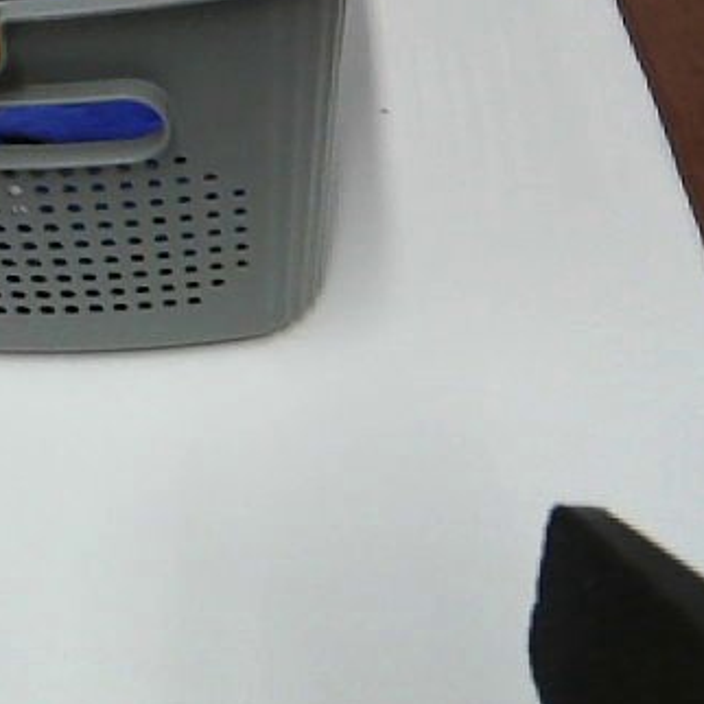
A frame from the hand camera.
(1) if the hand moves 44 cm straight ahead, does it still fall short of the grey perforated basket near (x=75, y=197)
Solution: No.
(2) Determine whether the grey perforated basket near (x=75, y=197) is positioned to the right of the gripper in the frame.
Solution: No.
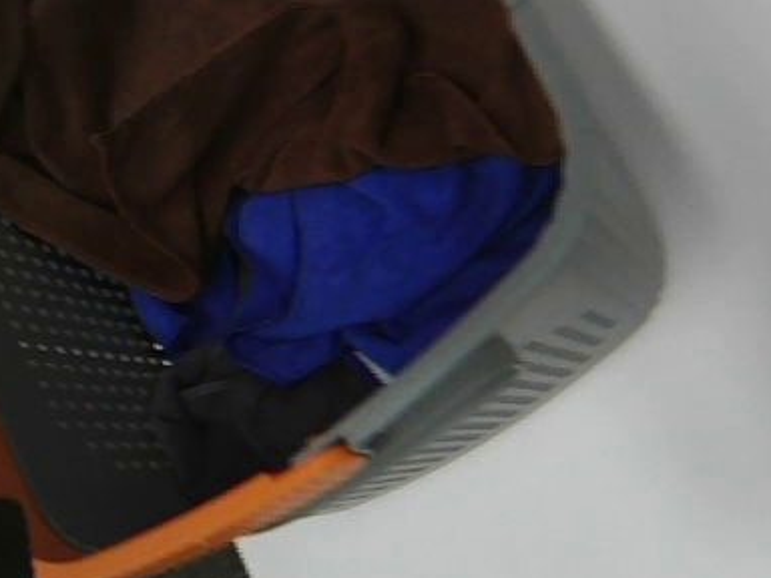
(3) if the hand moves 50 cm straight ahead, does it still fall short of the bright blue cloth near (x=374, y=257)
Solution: No.
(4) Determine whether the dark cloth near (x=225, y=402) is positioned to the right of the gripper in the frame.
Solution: No.
